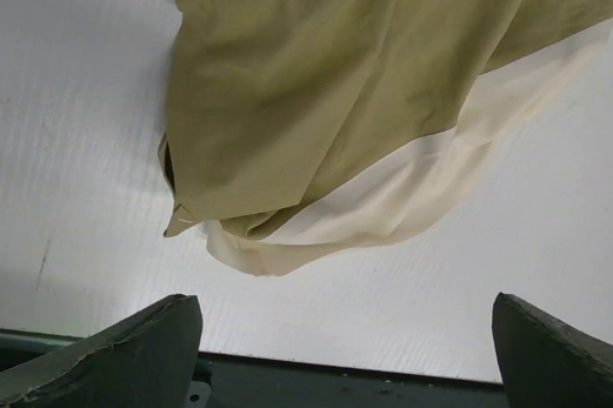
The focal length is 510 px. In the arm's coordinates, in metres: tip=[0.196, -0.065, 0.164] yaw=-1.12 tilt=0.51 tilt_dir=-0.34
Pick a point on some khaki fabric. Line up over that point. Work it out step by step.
Khaki fabric: at (337, 47)
Spot straight below the gripper: (254, 160)
Gap right in the picture: about 0.048 m
Gap up in the picture: about 0.047 m
Picture right, in the arm's axes = (cos(yaw), sin(yaw)) = (cos(-1.12), sin(-1.12)) = (0.436, -0.900)
Picture up, in the arm's axes = (-sin(yaw), cos(yaw)) = (0.900, 0.436)
Move = gap right * picture right + gap up * picture up = 0.048 * (0.436, -0.900) + 0.047 * (0.900, 0.436) = (0.063, -0.023) m
New position = tip + move = (0.196, -0.065) + (0.063, -0.023) = (0.259, -0.088) m
Length of the move = sqrt(0.063^2 + (-0.023)^2) = 0.067 m
Lined up before moving (within 0.02 m)? 0.067 >= 0.02, so no
